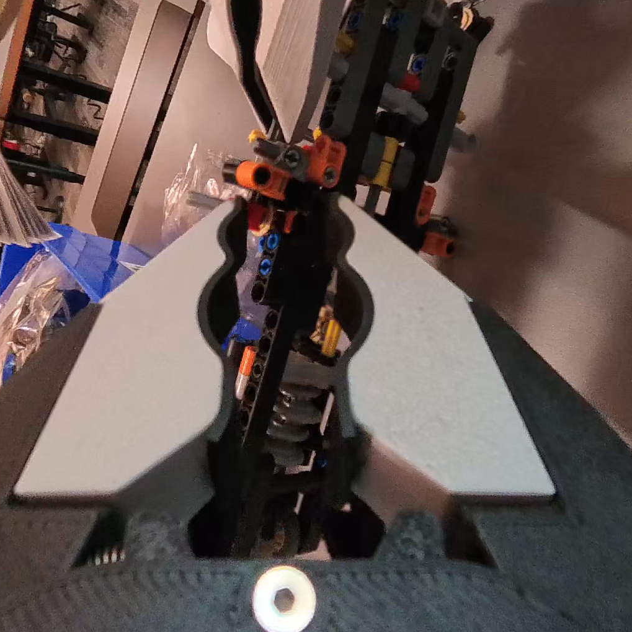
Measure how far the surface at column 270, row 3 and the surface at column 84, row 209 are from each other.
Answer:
542 millimeters
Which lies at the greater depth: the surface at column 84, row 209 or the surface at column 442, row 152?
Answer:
the surface at column 84, row 209
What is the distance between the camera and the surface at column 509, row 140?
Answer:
189 millimeters
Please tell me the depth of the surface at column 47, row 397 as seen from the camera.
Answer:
75 millimeters
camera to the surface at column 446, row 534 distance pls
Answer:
69 millimeters
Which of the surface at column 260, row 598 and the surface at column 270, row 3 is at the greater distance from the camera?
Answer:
the surface at column 270, row 3
